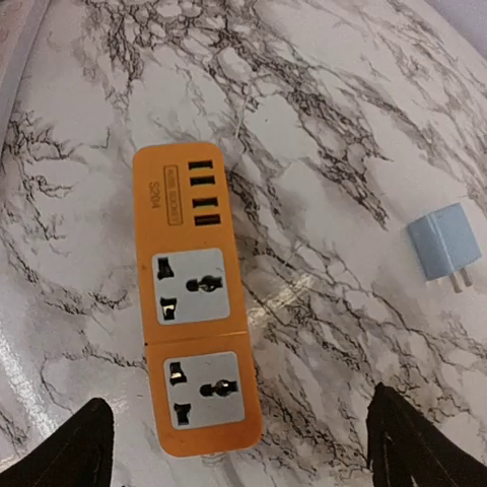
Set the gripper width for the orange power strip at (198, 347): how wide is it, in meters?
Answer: Approx. 0.048m.
